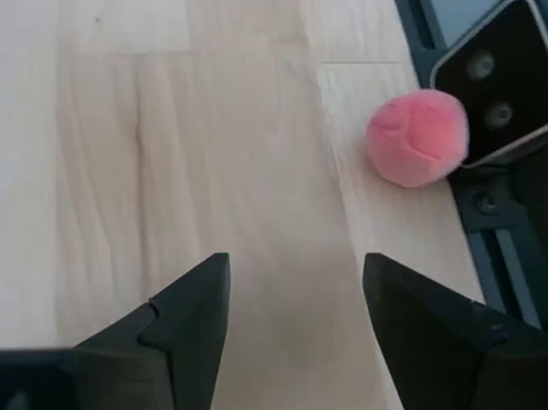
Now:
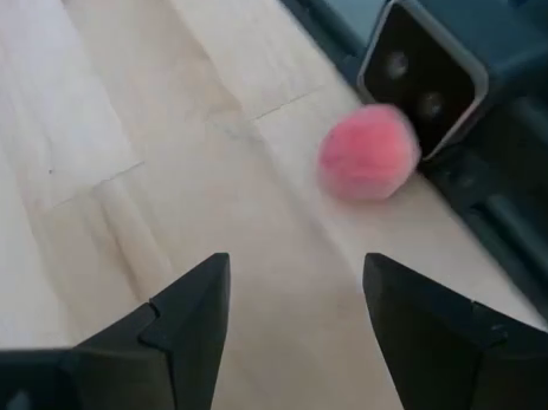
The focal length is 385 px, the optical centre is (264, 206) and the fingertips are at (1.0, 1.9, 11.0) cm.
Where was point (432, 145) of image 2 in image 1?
[480, 155]
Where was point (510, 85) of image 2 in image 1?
out of view
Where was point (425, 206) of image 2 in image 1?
[439, 214]
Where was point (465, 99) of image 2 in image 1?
[539, 120]
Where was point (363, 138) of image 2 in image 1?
[425, 117]
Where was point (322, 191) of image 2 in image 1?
[356, 158]
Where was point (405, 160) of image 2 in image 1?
[451, 157]
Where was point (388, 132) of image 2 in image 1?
[450, 122]
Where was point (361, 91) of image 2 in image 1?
[428, 83]
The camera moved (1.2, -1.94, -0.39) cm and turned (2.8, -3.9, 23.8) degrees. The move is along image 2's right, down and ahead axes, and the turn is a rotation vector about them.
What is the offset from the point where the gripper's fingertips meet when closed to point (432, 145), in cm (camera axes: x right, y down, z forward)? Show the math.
Same point in image 1: (480, 155)
Lens distortion: small
Corrected for the turn = (480, 155) rotated by (-2.8, 3.9, -23.8) degrees = (476, 82)
Shift in y = 82 - 145 = -63 px
Pixels from centre = 82 - 206 = -124 px
Depth = (focal length * move down - pixels from centre * move ahead) / shift = (385 * (-1.94) - (-124) * (-0.39)) / (-63) = (-746.9 - 48.36) / (-63) = -795.26 / (-63) = 12.6 cm
Right of the camera = (x - centre x) * depth / focal length = (432 - 264) * 12.6 / 385 = 5.5 cm
Down from the camera = (y - centre y) * depth / focal length = (145 - 206) * 12.6 / 385 = -2.0 cm
From the fingertips = (right, down, depth) - fingertips = (5.5, -2.0, 12.6) - (1.0, 1.9, 11.0) = (4.5, -3.9, 1.6) cm
If I closed now, would that point be between the fingertips? no
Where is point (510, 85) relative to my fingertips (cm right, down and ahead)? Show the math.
Same point in image 1: out of view, so can't triangulate
Depth ~ 10.1 cm
Right of the camera = (x - centre x) * depth / focal length = (510 - 264) * 10.1 / 385 = 6.5 cm
Down from the camera = (y - centre y) * depth / focal length = (85 - 206) * 10.1 / 385 = -3.2 cm
From the fingertips = (right, down, depth) - fingertips = (6.5, -3.2, 10.1) - (1.0, 1.9, 11.0) = (5.5, -5.1, -0.9) cm
If I closed now, would that point be between the fingertips? no
